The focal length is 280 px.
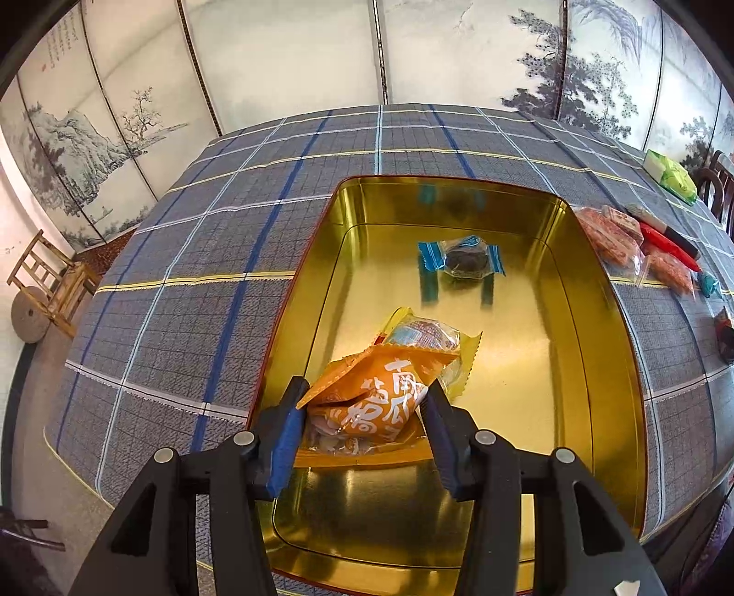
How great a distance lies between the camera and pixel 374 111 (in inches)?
17.89

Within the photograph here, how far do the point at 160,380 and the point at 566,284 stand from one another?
0.311 m

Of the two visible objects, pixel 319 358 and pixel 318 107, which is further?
pixel 318 107

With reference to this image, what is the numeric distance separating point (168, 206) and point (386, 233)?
35.0 centimetres

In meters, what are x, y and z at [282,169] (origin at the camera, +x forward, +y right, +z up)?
(0.326, -0.108, 0.187)

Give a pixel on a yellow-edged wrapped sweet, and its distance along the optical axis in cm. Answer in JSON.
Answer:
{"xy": [426, 335], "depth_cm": 14.0}

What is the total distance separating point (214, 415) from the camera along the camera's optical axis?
0.150 metres

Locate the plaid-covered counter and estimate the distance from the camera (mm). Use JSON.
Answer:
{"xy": [193, 284], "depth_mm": 221}

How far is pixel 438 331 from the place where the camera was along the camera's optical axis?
14.3 cm

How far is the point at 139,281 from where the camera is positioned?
23.9 cm

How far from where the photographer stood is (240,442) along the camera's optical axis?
0.072 m

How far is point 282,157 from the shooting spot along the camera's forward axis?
0.354 metres

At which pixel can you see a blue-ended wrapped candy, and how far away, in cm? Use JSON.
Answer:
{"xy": [463, 262], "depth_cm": 17.5}

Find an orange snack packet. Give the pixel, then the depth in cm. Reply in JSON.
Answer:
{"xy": [375, 399], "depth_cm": 9.6}

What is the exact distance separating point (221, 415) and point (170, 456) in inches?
3.80

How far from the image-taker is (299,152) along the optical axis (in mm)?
354

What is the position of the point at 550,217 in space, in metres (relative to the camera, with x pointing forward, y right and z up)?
(0.179, 0.146, 0.074)

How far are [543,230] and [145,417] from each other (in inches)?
13.50

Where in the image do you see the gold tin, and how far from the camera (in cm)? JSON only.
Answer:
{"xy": [591, 349], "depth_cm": 13.3}

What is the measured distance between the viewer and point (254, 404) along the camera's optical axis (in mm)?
102

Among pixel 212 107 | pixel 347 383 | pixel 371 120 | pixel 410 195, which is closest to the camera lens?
pixel 347 383

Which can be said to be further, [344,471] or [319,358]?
[319,358]
